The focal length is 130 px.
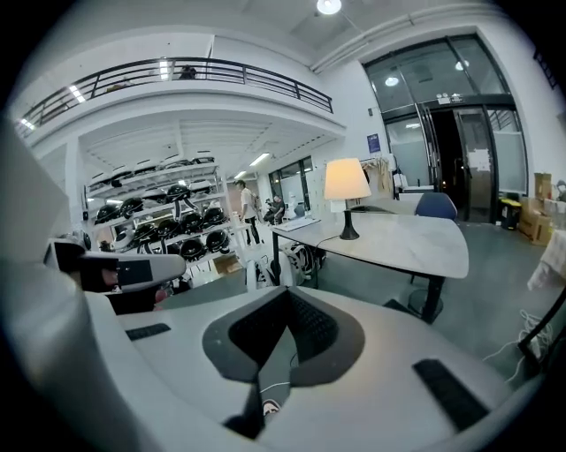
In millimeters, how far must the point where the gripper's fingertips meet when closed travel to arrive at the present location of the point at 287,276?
1263

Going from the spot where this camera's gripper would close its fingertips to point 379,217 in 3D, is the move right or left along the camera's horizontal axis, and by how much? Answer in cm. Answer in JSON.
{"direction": "right", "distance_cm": 66.7}

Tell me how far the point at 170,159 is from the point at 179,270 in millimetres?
1968

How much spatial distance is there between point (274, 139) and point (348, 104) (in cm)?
232.4

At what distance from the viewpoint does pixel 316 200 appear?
4.11 metres

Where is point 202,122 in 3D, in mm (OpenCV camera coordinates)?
(-1565, -1854, 1890)

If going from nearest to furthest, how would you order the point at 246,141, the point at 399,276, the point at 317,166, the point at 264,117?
the point at 399,276 < the point at 264,117 < the point at 246,141 < the point at 317,166

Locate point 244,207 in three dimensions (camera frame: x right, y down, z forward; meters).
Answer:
(-1.009, -0.365, 3.114)

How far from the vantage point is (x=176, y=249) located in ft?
5.15

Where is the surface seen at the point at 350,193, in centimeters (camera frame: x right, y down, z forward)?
(26.4, -11.8, 51.7)

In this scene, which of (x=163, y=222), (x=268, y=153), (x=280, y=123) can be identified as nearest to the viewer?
(x=163, y=222)

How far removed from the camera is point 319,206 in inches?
158.63

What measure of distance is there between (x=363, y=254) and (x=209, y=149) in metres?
4.12

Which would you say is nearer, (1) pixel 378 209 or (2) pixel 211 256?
(2) pixel 211 256

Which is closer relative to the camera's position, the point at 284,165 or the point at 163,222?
the point at 163,222

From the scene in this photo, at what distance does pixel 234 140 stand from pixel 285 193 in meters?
3.20

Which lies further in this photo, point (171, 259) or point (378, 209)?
point (378, 209)

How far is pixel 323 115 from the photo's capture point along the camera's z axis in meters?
2.52

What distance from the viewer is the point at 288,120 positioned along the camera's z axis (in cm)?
216.1

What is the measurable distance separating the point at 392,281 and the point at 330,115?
359.1 centimetres

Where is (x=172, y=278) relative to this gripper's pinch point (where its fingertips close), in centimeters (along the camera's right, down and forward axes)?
(-11.7, 0.8, 0.6)

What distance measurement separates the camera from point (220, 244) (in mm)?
1833

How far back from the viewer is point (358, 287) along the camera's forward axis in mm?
1162

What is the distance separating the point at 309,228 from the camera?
2.975 feet

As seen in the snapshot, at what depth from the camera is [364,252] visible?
45.8 centimetres

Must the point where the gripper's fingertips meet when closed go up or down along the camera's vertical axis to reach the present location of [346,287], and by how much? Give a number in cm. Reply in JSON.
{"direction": "down", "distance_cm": 60.5}

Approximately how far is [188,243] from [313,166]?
4.17m
